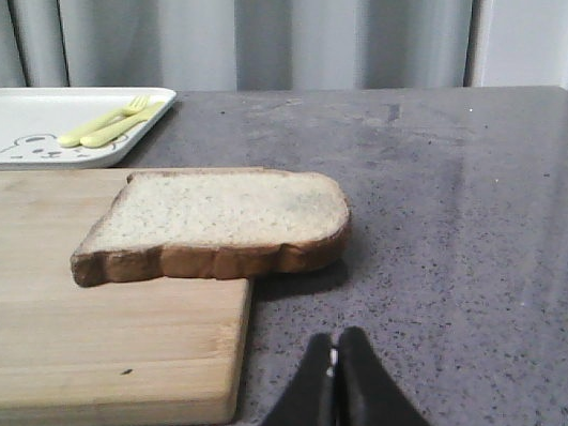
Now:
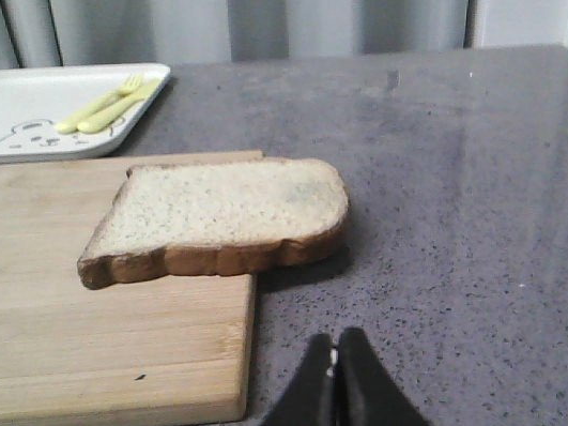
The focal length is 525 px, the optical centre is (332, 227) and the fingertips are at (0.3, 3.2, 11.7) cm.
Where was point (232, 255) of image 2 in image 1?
[230, 257]
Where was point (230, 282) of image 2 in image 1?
[226, 285]
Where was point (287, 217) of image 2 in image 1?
[287, 224]
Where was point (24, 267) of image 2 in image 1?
[15, 263]
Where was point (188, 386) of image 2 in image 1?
[177, 383]
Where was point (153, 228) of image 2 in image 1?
[151, 229]
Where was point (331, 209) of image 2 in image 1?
[332, 219]
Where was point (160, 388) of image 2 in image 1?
[147, 383]
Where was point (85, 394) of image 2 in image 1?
[66, 386]
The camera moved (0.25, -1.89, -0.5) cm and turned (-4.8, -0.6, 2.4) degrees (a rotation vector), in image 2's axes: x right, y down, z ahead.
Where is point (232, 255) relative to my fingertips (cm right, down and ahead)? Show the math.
In image 1: (230, 257)
Lens distortion: small
Without the rotation = (230, 257) rotated by (4.8, 0.6, -2.4) degrees = (236, 217)
Parallax in y = 217 - 255 = -38 px
Pixels from centre = 217 - 227 = -10 px
Depth = (focal length * move down - pixels from centre * move ahead) / parallax = (525 * (-1.89) - (-10) * (-0.5)) / (-38) = (-992.25 - 5) / (-38) = -997.25 / (-38) = 26.2 cm
Right of the camera = (x - centre x) * depth / focal length = (232 - 332) * 26.2 / 525 = -5.0 cm
Down from the camera = (y - centre y) * depth / focal length = (255 - 227) * 26.2 / 525 = 1.4 cm
Offset = (right, down, depth) - fingertips = (-5.0, 1.4, 26.2) - (0.3, 3.2, 11.7) = (-5.3, -1.8, 14.5) cm
Between the fingers? no
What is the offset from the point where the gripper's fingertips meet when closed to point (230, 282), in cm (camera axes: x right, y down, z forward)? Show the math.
In image 1: (226, 285)
Lens distortion: small
Without the rotation = (226, 285) rotated by (4.8, 0.6, -2.4) degrees = (234, 245)
Parallax in y = 245 - 282 = -37 px
Pixels from centre = 245 - 227 = 18 px
Depth = (focal length * move down - pixels from centre * move ahead) / parallax = (525 * (-1.89) - 18 * (-0.5)) / (-37) = (-992.25 - (-9)) / (-37) = -983.25 / (-37) = 26.6 cm
Right of the camera = (x - centre x) * depth / focal length = (230 - 332) * 26.6 / 525 = -5.2 cm
Down from the camera = (y - centre y) * depth / focal length = (282 - 227) * 26.6 / 525 = 2.8 cm
Offset = (right, down, depth) - fingertips = (-5.2, 2.8, 26.6) - (0.3, 3.2, 11.7) = (-5.5, -0.4, 14.9) cm
Between the fingers? no
